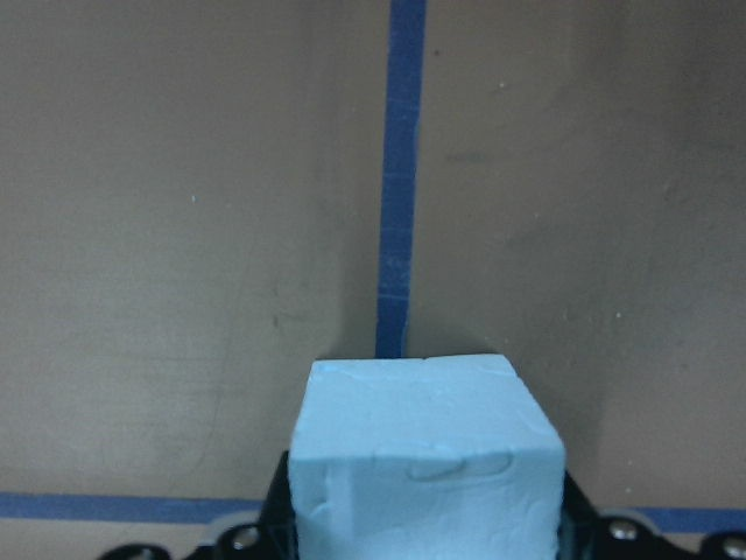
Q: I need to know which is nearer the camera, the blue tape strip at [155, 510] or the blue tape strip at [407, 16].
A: the blue tape strip at [407, 16]
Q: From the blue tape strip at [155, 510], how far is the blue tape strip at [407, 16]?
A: ~17.2 centimeters
